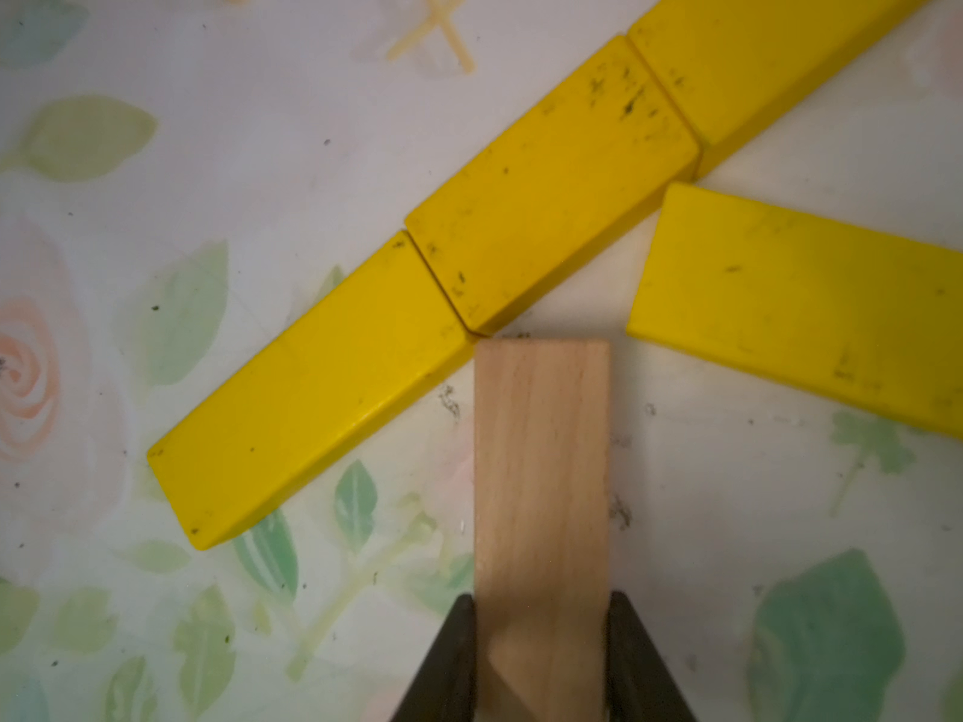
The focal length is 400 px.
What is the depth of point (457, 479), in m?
0.106
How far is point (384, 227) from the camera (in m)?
0.107
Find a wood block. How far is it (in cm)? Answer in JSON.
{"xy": [540, 382], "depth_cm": 8.5}
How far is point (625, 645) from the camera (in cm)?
7.5
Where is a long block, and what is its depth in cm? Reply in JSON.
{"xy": [736, 56], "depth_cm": 8.5}
